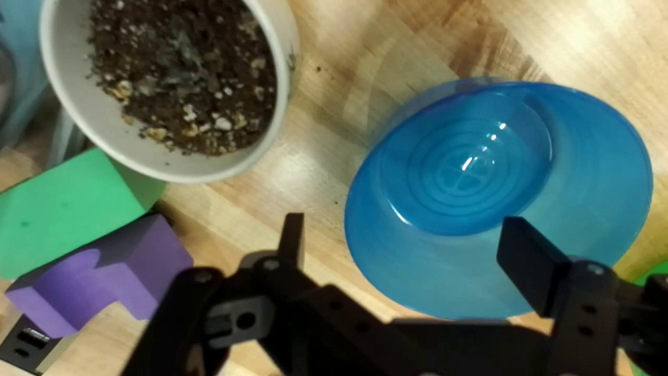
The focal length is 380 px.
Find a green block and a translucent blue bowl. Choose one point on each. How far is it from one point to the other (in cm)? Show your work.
Green block: at (89, 196), depth ≈ 17.3 cm
Translucent blue bowl: at (497, 150), depth ≈ 18.7 cm
Difference in the image plane ≈ 19.1 cm
Depth difference = 18.7 - 17.3 = 1.4 cm
Straight-line distance = √(difference in the image plane² + depth difference²) = √(19.1² + 1.4²) = 19.2 cm
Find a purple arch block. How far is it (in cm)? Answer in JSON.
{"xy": [121, 269], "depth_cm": 17.8}
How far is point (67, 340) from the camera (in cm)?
28.5
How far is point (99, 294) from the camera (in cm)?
20.5
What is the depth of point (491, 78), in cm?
17.2
